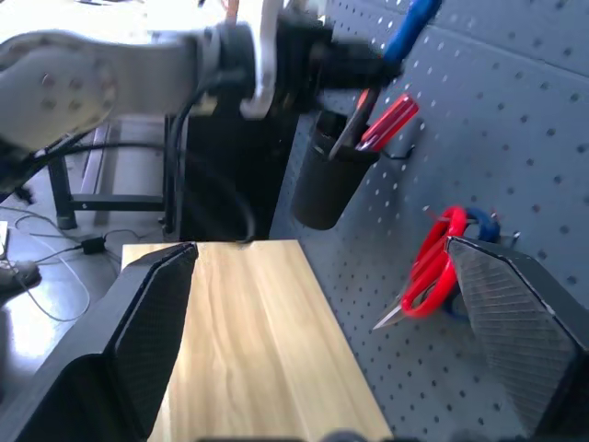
Operator: what's the real distance pixel x=215, y=290 to pixel x=297, y=161
Report lengths in cm.
Robot: 29.7 centimeters
Operator: Out of pixel x=220, y=109 and pixel x=474, y=38, which one is the farther away?
Robot: pixel x=474, y=38
Operator: In terms of distance from the camera, does pixel x=297, y=161 exceed pixel x=14, y=159? Write 1 for yes and 0 for no.
Robot: 1
Operator: Between pixel x=14, y=159 and pixel x=220, y=109, what's the distance (cm)?
Robot: 12.3 centimeters
Operator: Pixel x=478, y=331 closer than pixel x=292, y=371? Write 1 for yes and 0 for no.
Robot: 1
Operator: Depth reading at pixel x=215, y=290 (cm)?
Robot: 53.7 centimeters
